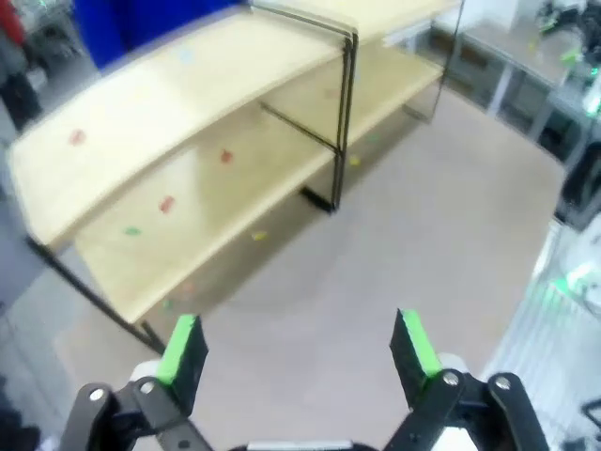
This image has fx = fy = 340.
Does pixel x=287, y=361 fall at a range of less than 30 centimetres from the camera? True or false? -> False.
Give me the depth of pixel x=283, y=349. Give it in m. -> Approximately 0.52 metres.
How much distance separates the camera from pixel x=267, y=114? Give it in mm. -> Approximately 587 millimetres.
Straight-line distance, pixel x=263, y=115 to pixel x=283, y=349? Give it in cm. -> Approximately 40 centimetres.
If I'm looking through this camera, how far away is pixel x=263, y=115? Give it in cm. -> Approximately 58 centimetres.
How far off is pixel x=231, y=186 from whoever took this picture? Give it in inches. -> Approximately 20 inches.
